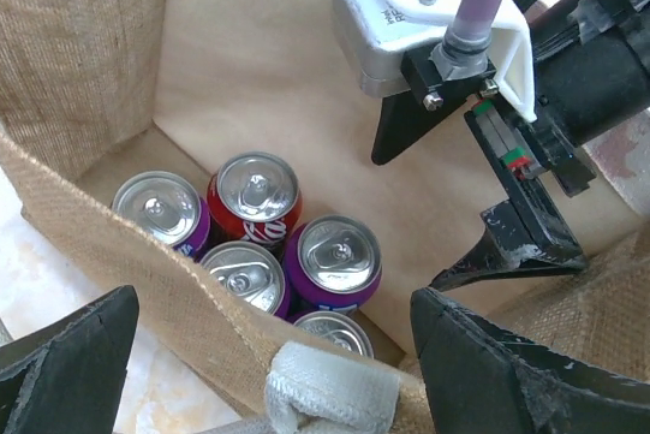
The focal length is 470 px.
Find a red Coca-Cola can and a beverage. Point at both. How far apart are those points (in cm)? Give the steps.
Red Coca-Cola can: pixel (254, 194), depth ≈ 30.2 cm
Beverage: pixel (243, 266), depth ≈ 27.7 cm
Gap in the image plane ≈ 4.5 cm
Depth gap = 30.2 − 27.7 = 2.5 cm
Distance = √(gap in the image plane² + depth gap²) = √(4.5² + 2.5²) = 5.1 cm
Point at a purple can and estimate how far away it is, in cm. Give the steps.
Pixel: (333, 251)
Opposite edges: (285, 254), (381, 271)
Size in the image = √((381 − 285)² + (271 − 254)²) = 97 px
True size ≈ 6.0 cm
Depth = focal length × true size / size in the image = 470 × 6.0 / 97 = 29.1 cm
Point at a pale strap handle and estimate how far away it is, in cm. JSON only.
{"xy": [331, 402], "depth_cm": 11.4}
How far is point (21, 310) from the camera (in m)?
0.365
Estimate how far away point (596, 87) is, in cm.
17.9
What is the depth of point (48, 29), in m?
0.228
